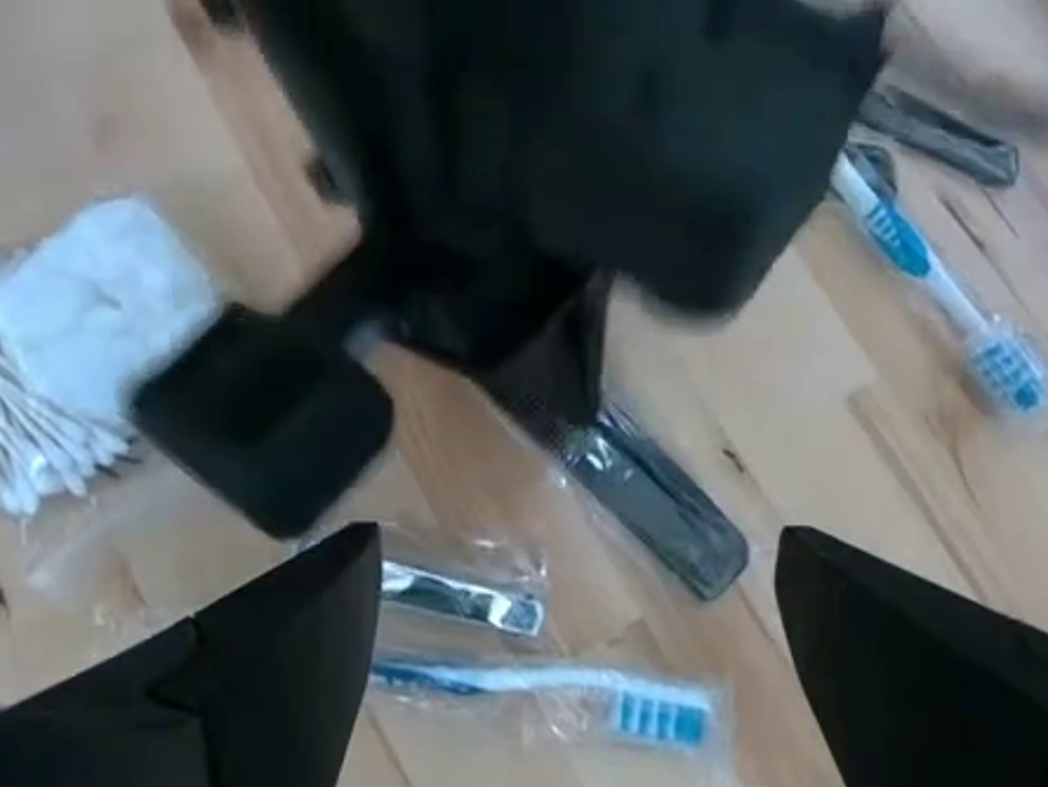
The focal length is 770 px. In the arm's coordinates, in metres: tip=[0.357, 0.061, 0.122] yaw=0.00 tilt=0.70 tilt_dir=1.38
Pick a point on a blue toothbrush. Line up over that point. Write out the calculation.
Blue toothbrush: at (1013, 375)
Going straight down, the gripper lands at: (475, 623)
Offset right in the picture ≈ 0.200 m
Offset up in the picture ≈ 0.093 m
Picture right, in the arm's axes = (cos(yaw), sin(yaw)) = (cos(0.00), sin(0.00)) = (1.000, 0.000)
Picture up, in the arm's axes = (-sin(yaw), cos(yaw)) = (0.000, 1.000)
Move = offset right × picture right + offset up × picture up = 0.200 × (1.000, 0.000) + 0.093 × (0.000, 1.000) = (0.200, 0.093) m
Target = tip + move = (0.357, 0.061) + (0.200, 0.093) = (0.557, 0.154) m
Length of the move = √(0.200² + 0.093²) = 0.221 m
Lined up to begin with (within 0.02 m)? 0.221 ≥ 0.02, so no
